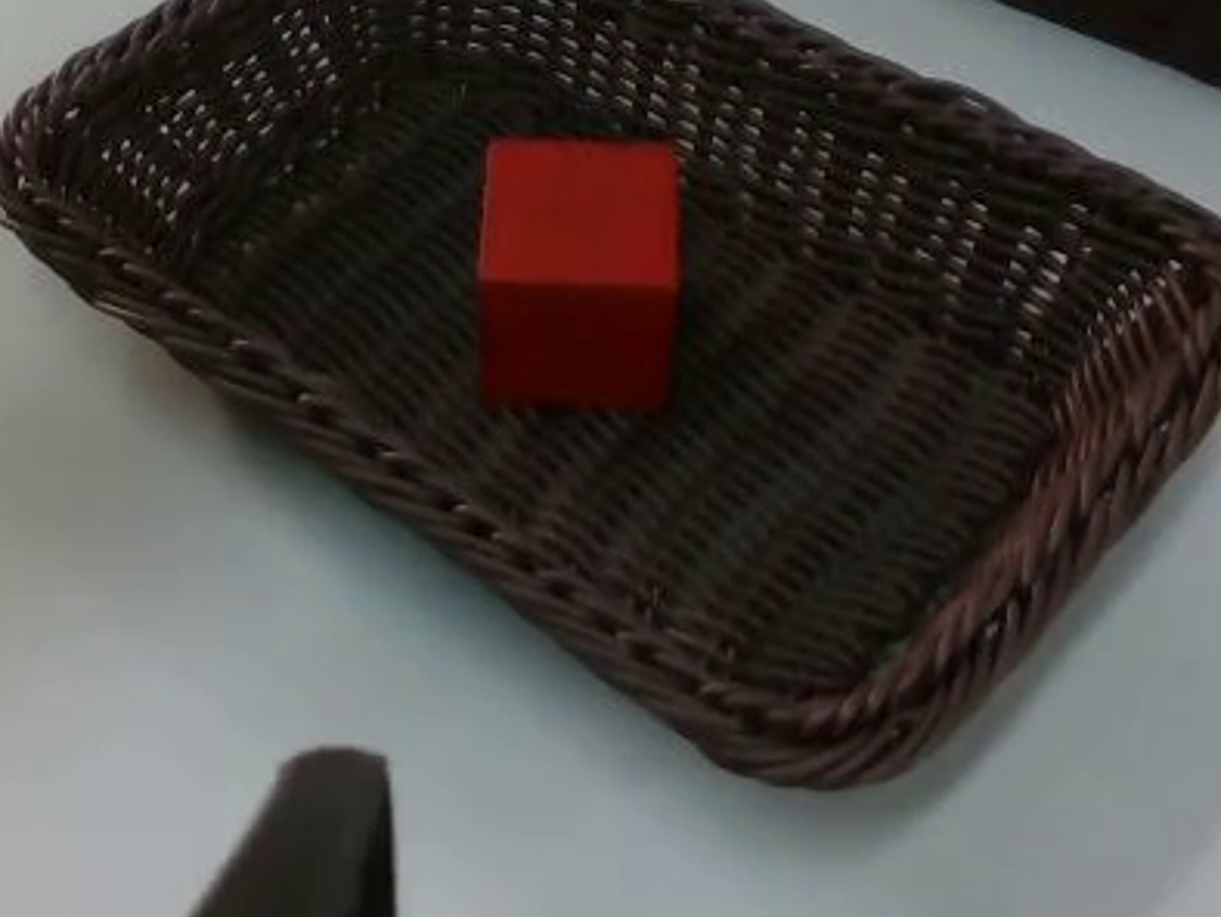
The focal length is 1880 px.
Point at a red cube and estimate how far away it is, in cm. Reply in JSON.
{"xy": [577, 261], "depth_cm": 46.5}
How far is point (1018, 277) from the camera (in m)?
0.492
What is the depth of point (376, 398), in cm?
50.4
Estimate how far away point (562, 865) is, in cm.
42.3
